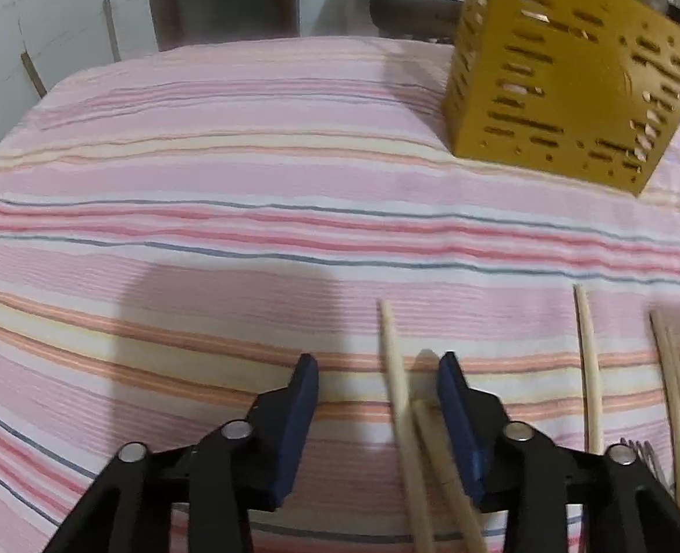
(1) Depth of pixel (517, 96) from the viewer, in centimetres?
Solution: 16.2 cm, roughly.
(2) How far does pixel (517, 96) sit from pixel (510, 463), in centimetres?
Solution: I'd say 18.1 cm.
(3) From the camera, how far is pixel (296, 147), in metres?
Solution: About 0.200 m.
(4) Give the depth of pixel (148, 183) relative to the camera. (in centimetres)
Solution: 18.5 cm.
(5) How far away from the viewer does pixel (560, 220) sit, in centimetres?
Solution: The depth is 16.7 cm.
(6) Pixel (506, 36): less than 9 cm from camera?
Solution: no
